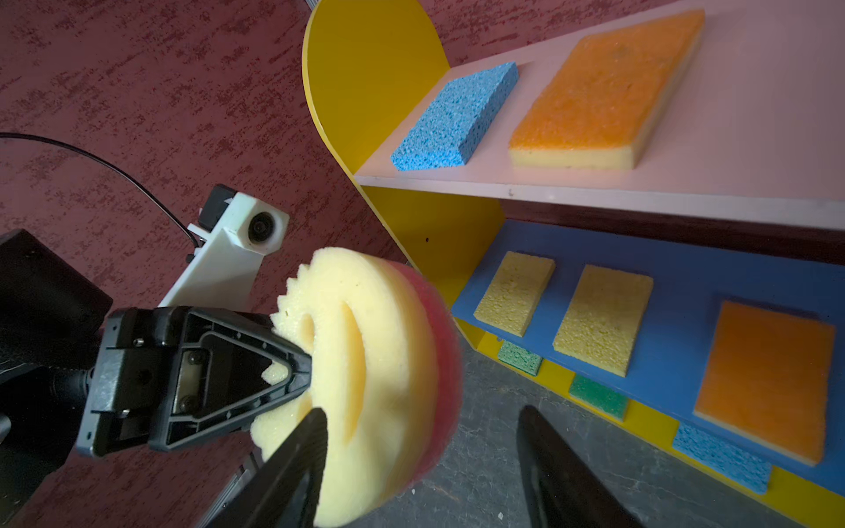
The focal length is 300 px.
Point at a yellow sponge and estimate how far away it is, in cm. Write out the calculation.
Location: (597, 334)
Opposite edges: (588, 362), (616, 270)
Span in the image = sqrt((616 - 588)**2 + (362 - 270)**2) = 96 px
Actual span ~ 12.0 cm
Distance = focal length * actual span / span in the image = 300 * 12.0 / 96 = 37.5 cm
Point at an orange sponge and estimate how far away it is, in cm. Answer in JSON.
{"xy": [764, 387], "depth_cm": 25.3}
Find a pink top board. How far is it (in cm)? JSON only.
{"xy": [743, 156], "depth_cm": 12.8}
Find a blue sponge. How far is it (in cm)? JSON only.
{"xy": [441, 141], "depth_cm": 23.7}
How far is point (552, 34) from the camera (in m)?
0.419
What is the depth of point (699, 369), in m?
0.296
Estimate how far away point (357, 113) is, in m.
0.315
